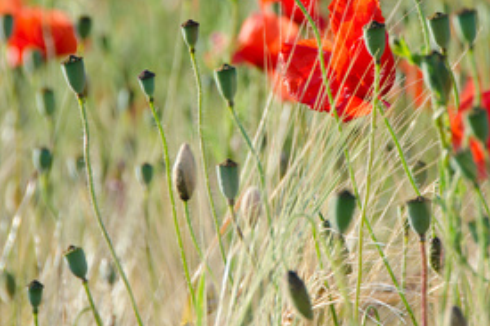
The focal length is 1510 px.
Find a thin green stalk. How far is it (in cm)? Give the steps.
Location: (204, 155)
Edges: (191, 48), (223, 262)
Size in the image = √((223 - 191)² + (262 - 48)²) = 216 px
Real size ≈ 10.8 cm
Distance = focal length · real size / size in the image = 1510 · 10.8 / 216 = 75.5 cm
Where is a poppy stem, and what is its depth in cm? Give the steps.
Location: (171, 198)
Edges: (150, 98), (193, 307)
Size in the image = √((193 - 150)² + (307 - 98)²) = 213 px
Real size ≈ 11.0 cm
Distance = focal length · real size / size in the image = 1510 · 11.0 / 213 = 78.0 cm
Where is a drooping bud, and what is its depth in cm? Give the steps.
Location: (184, 173)
Edges: (184, 145), (186, 200)
Size in the image = √((186 - 184)² + (200 - 145)²) = 55 px
Real size ≈ 2.8 cm
Distance = focal length · real size / size in the image = 1510 · 2.8 / 55 = 76.9 cm
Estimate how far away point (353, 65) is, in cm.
75.8
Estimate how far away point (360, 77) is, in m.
0.76
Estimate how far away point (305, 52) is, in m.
0.80
